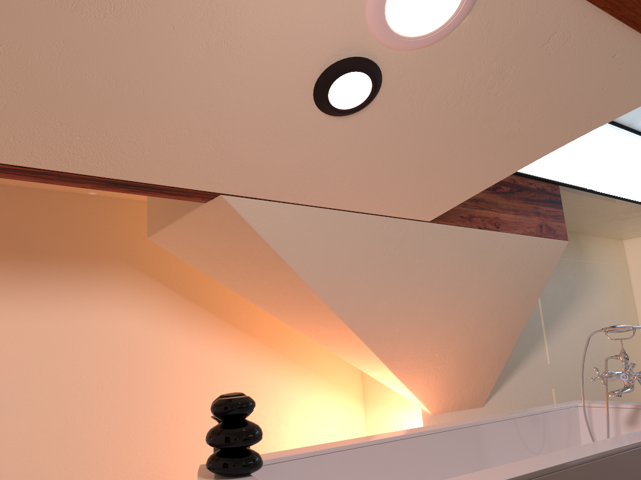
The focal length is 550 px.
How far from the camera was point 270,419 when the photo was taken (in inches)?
136

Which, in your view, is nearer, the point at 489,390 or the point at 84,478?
the point at 84,478

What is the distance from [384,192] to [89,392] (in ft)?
6.02

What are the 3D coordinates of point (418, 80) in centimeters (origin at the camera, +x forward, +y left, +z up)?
(192, -34, 63)

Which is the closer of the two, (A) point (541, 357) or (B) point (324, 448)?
(B) point (324, 448)

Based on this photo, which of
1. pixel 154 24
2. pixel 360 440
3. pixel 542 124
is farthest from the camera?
pixel 542 124

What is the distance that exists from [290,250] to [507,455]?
4.16 feet

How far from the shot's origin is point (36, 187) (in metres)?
2.91

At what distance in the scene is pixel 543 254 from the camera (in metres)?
3.27

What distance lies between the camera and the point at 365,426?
3872mm

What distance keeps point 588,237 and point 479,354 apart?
2330 millimetres

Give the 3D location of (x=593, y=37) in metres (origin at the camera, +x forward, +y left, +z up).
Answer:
(2.02, -0.99, 0.82)

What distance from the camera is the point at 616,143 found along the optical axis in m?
4.11

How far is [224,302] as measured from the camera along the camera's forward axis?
3411 mm

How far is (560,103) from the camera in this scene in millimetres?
2274

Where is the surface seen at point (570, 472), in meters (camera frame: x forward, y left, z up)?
(1.43, -0.64, -0.54)

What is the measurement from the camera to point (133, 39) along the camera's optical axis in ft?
4.83

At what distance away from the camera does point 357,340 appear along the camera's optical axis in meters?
2.82

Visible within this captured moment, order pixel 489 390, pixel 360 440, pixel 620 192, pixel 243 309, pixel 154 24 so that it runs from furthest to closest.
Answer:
pixel 620 192, pixel 489 390, pixel 243 309, pixel 360 440, pixel 154 24

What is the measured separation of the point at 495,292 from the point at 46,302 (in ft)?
8.00

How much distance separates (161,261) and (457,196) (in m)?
1.72

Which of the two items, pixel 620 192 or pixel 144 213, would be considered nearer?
pixel 144 213

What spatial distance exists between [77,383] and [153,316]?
1.71 feet
